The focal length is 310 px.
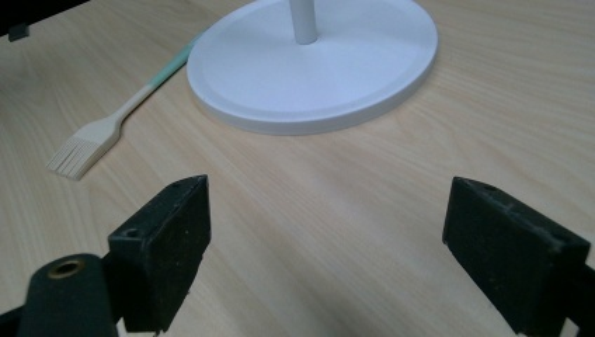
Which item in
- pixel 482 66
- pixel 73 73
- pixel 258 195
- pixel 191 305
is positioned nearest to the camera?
pixel 191 305

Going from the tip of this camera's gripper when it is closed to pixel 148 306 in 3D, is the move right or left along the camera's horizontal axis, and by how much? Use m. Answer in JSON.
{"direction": "left", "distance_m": 0.040}

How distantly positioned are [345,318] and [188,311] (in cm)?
7.3

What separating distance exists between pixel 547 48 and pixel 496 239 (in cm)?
23.4

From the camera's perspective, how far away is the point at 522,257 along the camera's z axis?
6.2 cm

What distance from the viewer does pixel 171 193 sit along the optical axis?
8.0cm

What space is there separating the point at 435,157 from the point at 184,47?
0.245 metres

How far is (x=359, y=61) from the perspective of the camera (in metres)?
0.230

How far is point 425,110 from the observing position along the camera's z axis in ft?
0.666

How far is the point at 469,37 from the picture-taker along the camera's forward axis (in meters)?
0.247

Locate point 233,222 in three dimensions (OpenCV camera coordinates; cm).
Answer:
(-3.5, 3.0, 17.0)

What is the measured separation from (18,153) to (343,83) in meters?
0.255

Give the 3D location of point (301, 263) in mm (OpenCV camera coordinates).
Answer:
(2, 47, 150)

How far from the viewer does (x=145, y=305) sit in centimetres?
6.4

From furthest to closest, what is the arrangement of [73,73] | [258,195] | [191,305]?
[73,73], [258,195], [191,305]

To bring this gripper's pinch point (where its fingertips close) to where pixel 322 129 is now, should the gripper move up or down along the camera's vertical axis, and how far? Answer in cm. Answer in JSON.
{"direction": "up", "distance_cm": 3.2}

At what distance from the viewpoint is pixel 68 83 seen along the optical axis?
0.293 meters

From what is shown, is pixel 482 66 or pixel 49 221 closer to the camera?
pixel 49 221

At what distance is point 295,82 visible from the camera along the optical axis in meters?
0.225

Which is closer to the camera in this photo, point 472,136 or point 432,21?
point 472,136

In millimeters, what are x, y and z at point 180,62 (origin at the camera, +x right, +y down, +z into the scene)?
(-106, -96, 277)

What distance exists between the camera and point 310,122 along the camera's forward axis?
19.7 cm

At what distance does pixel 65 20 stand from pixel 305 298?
474 millimetres

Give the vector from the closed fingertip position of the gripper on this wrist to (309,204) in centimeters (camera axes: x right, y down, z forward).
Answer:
(-0.2, 1.3, 5.8)

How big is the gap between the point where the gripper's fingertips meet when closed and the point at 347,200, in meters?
0.060

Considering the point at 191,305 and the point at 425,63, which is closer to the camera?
the point at 191,305

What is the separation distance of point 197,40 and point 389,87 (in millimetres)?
189
